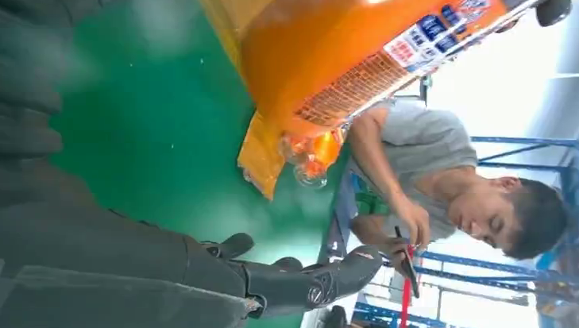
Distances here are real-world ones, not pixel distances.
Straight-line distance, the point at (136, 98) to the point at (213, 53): 13.0 cm.
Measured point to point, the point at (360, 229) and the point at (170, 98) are 84.8 cm apart.
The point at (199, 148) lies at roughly 40.7 cm from the camera.
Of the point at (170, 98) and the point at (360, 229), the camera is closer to the point at (170, 98).
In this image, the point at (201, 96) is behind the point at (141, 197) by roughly 6.9 cm.
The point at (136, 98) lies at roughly 31.7 cm from the camera.
